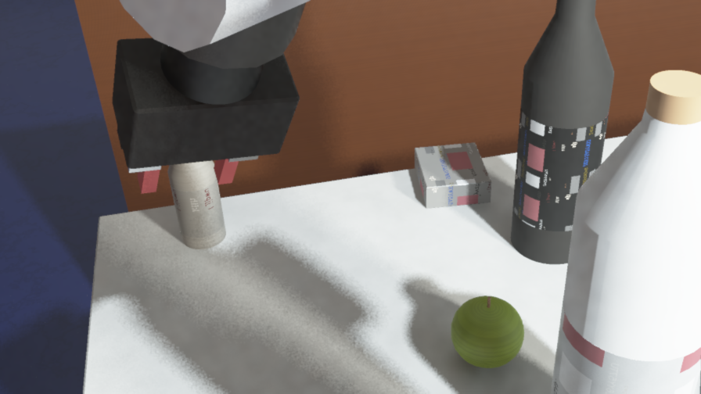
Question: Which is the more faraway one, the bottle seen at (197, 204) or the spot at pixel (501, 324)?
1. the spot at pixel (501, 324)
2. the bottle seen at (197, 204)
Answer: 2

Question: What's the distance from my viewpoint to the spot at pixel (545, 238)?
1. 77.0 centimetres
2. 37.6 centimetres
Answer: 1

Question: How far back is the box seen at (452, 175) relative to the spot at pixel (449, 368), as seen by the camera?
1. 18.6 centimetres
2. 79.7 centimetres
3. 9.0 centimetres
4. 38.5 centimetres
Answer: 1

